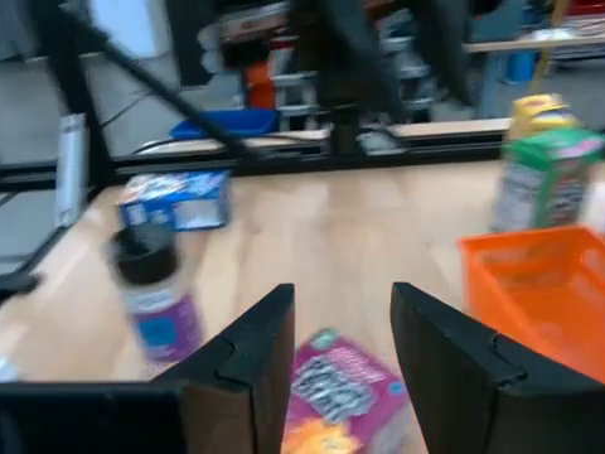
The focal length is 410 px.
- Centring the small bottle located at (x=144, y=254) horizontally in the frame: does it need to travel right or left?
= right
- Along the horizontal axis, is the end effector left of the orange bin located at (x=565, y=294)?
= Yes.
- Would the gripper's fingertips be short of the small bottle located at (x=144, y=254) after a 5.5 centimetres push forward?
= Yes.
